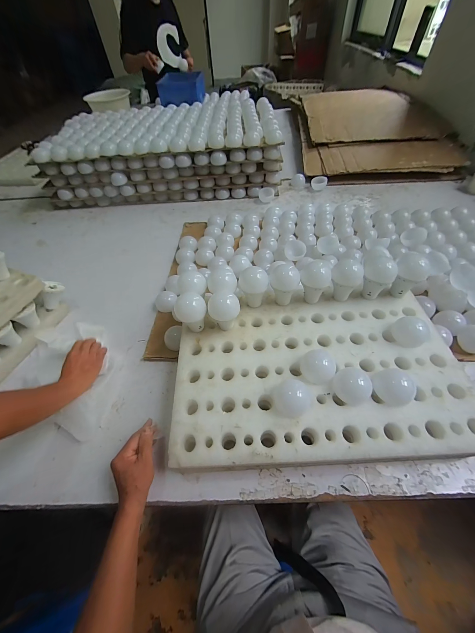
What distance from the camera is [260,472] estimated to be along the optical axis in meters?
0.448

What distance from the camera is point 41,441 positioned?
19.72 inches

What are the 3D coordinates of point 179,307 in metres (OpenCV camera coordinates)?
(-0.119, -0.019, 0.491)

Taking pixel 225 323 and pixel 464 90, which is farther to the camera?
pixel 464 90

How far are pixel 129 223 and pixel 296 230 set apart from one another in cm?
67.8

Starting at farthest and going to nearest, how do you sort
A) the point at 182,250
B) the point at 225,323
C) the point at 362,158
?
the point at 362,158, the point at 182,250, the point at 225,323

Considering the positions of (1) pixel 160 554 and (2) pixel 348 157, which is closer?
(1) pixel 160 554

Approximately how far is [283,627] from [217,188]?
1.246 meters

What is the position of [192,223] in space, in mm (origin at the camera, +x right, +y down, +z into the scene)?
(-182, -374, 958)

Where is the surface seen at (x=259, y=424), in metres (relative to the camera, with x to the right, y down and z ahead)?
(0.039, 0.192, 0.424)

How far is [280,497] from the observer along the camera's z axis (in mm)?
423

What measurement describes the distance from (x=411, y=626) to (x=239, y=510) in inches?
12.28

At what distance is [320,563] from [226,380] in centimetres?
39.2

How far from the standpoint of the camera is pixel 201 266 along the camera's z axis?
2.605 feet

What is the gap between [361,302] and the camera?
57.7cm

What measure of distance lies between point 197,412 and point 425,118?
5.488 feet

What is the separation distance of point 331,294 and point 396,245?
37.5cm

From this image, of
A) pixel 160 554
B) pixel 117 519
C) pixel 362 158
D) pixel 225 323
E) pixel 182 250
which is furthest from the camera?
pixel 362 158

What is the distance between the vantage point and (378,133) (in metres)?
1.136

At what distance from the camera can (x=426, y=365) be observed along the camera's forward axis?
0.476 m

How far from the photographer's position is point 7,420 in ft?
1.120

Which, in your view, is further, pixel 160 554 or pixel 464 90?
pixel 464 90

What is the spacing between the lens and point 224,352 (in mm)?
518
